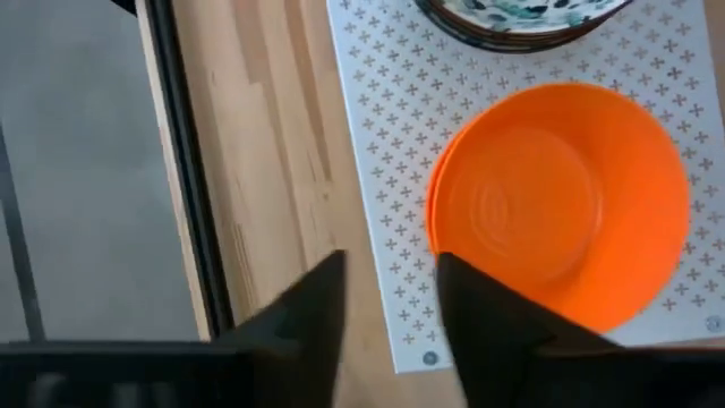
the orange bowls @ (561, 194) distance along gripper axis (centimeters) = 9.9
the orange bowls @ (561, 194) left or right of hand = right
